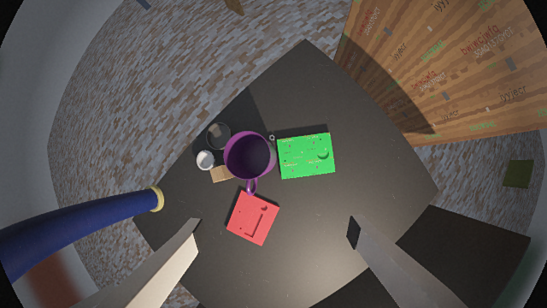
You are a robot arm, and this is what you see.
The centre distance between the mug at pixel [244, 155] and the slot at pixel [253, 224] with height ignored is 18 centimetres.
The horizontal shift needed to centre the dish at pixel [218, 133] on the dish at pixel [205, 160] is 8 centimetres.
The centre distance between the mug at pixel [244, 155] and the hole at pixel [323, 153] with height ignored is 16 centimetres.
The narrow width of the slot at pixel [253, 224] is 3 centimetres.
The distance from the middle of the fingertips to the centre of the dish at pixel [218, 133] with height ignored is 22 centimetres.
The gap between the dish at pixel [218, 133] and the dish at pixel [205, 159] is 1 centimetre.
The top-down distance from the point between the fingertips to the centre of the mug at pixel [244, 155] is 10 centimetres.
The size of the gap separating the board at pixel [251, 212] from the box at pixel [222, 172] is 4 centimetres.
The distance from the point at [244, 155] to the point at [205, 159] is 12 centimetres.
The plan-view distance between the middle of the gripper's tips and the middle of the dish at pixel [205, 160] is 23 centimetres.
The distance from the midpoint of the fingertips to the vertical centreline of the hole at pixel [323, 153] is 11 centimetres.
